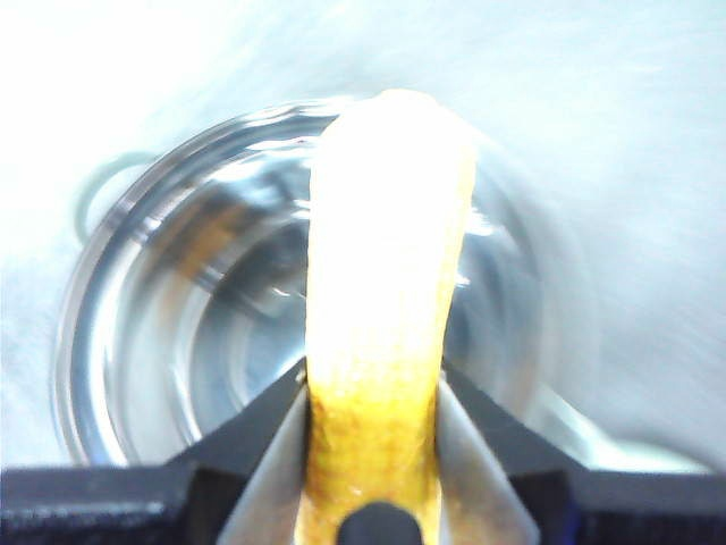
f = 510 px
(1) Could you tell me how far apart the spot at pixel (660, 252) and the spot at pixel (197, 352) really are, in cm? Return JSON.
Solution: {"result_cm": 32.1}
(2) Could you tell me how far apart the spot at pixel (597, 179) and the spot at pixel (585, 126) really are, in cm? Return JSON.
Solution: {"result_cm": 4.6}
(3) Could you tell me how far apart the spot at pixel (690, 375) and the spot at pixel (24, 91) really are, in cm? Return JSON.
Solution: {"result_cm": 59.8}
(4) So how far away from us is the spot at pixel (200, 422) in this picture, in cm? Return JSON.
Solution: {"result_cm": 30.6}
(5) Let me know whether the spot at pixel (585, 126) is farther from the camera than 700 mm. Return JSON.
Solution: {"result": false}
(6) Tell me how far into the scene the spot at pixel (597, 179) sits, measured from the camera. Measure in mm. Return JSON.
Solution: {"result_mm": 384}
